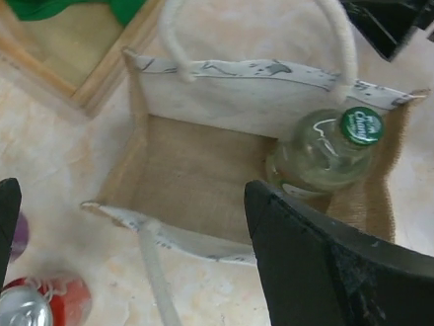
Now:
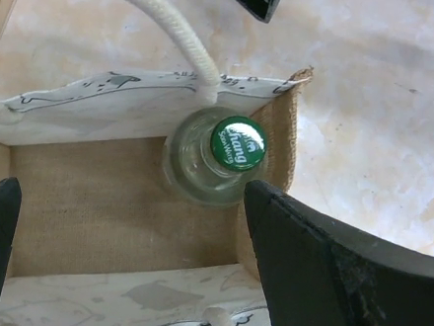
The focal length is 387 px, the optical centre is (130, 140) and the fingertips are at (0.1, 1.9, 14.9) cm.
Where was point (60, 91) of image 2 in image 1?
[234, 65]
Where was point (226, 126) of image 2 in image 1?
[355, 112]
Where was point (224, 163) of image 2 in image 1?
[348, 137]
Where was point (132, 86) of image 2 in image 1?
[281, 77]
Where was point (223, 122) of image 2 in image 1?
[352, 109]
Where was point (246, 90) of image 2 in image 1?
[370, 97]
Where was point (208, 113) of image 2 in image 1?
[331, 110]
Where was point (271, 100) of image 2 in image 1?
[387, 112]
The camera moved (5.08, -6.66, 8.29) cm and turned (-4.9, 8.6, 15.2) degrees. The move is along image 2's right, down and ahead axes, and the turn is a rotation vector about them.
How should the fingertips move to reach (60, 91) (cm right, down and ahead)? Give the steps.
In image 1: (234, 65)
Lens distortion: small
Corrected for the turn = (234, 65) rotated by (4.9, -8.6, -15.2) degrees = (149, 15)
Shift in x = 149 − 60 = 89 px
Pixels from centre = 149 − 130 = 19 px
Depth = (focal length × move right − pixels from centre × move ahead) ÷ shift = (387 × 5.08 − 19 × 8.29) ÷ 89 = (1965.96 − 157.51) ÷ 89 = 1808.45 ÷ 89 = 20.3 cm
Right of the camera = (x − centre x) × depth ÷ focal length = (60 − 130) × 20.3 ÷ 387 = -3.7 cm
Down from the camera = (y − centre y) × depth ÷ focal length = (91 − 140) × 20.3 ÷ 387 = -2.6 cm
From the fingertips = (right, down, depth) − fingertips = (-3.7, -2.6, 20.3) − (0.1, 1.9, 14.9) = (-3.8, -4.5, 5.4) cm
Between the fingers? no
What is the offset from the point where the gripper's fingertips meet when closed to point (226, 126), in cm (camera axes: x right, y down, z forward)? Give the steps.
In image 1: (355, 112)
Lens distortion: small
Corrected for the turn = (355, 112) rotated by (4.9, -8.6, -15.2) degrees = (268, 34)
Shift in y = 34 − 126 = -92 px
Pixels from centre = 34 − 140 = -106 px
Depth = (focal length × move down − pixels from centre × move ahead) ÷ shift = (387 × (-6.66) − (-106) × 8.29) ÷ (-92) = (-2577.42 − (-878.74)) ÷ (-92) = -1698.68 ÷ (-92) = 18.5 cm
Right of the camera = (x − centre x) × depth ÷ focal length = (226 − 130) × 18.5 ÷ 387 = 4.6 cm
Down from the camera = (y − centre y) × depth ÷ focal length = (126 − 140) × 18.5 ÷ 387 = -0.7 cm
From the fingertips = (right, down, depth) − fingertips = (4.6, -0.7, 18.5) − (0.1, 1.9, 14.9) = (4.5, -2.6, 3.6) cm
Between the fingers? no
